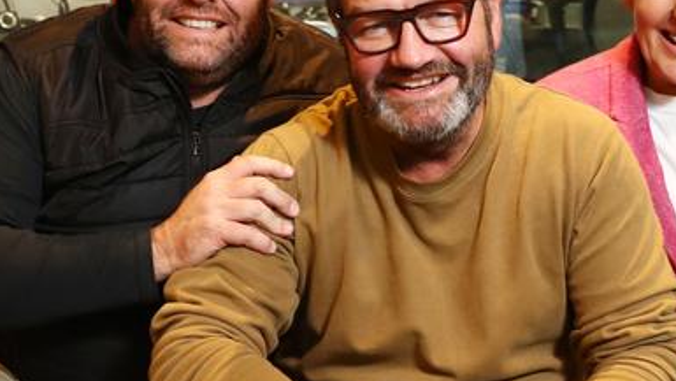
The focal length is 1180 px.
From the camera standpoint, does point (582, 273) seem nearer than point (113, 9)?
Yes

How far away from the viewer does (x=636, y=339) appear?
150 centimetres

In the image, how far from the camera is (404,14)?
4.93 feet

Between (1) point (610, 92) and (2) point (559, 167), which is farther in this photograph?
(1) point (610, 92)

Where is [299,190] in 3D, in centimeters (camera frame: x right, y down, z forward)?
(-5, 0, 161)

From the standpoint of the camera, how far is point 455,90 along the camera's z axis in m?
1.51

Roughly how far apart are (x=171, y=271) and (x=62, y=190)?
32 centimetres

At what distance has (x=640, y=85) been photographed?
6.67 feet

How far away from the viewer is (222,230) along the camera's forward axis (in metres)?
1.55

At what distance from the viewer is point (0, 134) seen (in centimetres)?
181

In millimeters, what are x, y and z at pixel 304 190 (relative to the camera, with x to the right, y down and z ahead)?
(-45, 0, 1612)

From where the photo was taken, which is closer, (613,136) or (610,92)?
(613,136)

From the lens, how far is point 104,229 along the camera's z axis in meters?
1.82

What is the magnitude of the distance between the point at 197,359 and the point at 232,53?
0.56 meters

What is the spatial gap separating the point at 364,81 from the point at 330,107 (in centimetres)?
16

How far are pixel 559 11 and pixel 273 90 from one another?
3.40m

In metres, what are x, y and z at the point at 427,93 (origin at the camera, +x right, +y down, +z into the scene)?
(0.12, -0.12, 1.51)

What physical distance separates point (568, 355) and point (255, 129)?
0.60m

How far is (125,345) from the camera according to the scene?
5.88ft

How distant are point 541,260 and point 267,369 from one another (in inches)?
15.4

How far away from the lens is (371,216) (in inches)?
62.8
